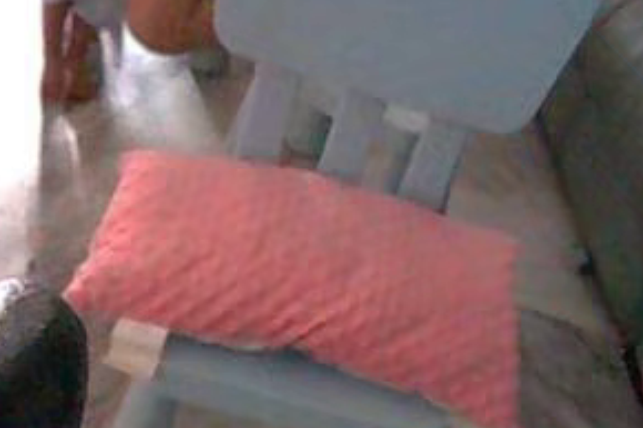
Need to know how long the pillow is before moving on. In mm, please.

386 millimeters.

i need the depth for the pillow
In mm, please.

800 millimeters.

